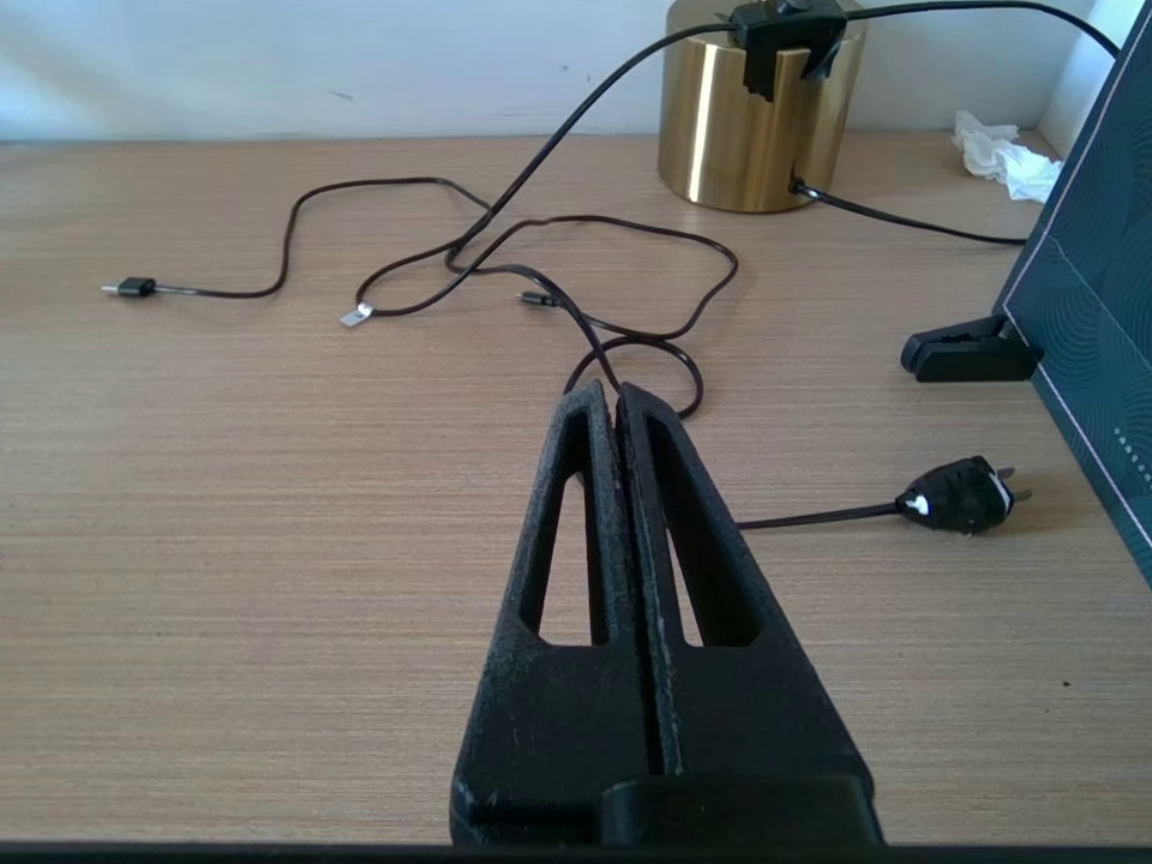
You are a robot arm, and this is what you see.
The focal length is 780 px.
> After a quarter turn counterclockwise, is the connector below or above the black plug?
below
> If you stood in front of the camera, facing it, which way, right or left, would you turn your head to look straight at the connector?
right
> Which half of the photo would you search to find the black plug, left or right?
right
